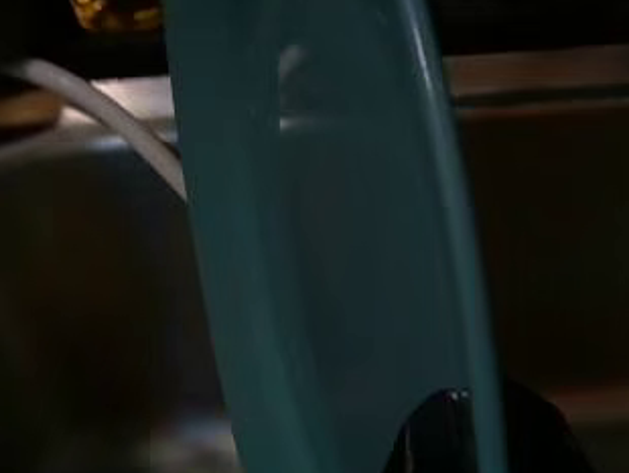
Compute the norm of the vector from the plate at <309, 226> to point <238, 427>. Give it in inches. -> roughly 2.9 inches
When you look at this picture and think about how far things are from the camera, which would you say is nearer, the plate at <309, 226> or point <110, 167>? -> the plate at <309, 226>
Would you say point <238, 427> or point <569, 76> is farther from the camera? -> point <569, 76>
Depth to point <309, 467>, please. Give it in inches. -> roughly 8.2 inches
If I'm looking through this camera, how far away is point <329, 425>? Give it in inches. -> roughly 7.6 inches
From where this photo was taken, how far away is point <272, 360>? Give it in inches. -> roughly 8.7 inches
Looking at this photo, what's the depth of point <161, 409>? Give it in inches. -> roughly 16.0 inches
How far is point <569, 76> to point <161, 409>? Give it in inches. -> roughly 9.7 inches
